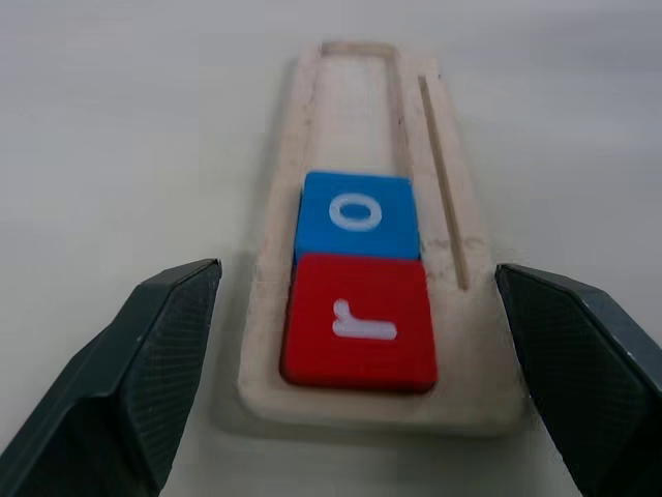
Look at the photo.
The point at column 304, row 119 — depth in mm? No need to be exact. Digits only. 145
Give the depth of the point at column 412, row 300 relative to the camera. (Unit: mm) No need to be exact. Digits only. 91
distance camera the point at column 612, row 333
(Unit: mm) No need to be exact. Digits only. 63
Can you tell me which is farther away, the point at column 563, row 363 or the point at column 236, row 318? point at column 236, row 318
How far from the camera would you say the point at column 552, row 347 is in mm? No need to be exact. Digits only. 76
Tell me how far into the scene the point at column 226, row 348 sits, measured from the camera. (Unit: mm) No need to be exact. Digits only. 100
